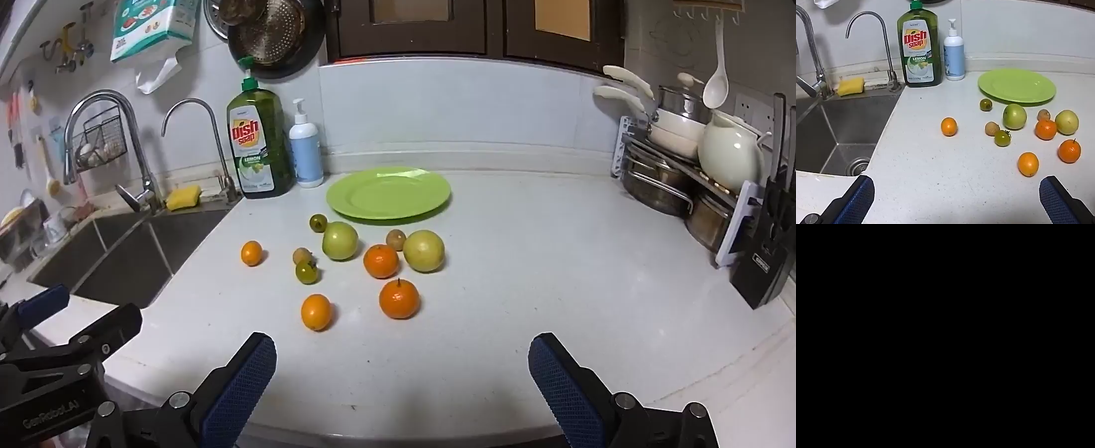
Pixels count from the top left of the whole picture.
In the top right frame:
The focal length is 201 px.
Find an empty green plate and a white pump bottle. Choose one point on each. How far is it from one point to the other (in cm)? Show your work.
Empty green plate: at (1017, 87), depth ≈ 54.4 cm
White pump bottle: at (954, 55), depth ≈ 55.6 cm
Difference in the image plane ≈ 20.0 cm
Depth difference = 55.6 − 54.4 = 1.2 cm
Total distance = √(difference in the image plane² + depth difference²) = √(20.0² + 1.2²) = 20.0 cm
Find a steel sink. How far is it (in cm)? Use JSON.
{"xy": [806, 133], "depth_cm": 51.7}
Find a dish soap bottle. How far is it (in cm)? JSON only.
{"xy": [920, 47], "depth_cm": 50.6}
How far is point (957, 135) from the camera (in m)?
0.383
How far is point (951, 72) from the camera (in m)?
0.588
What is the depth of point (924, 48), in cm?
50.9
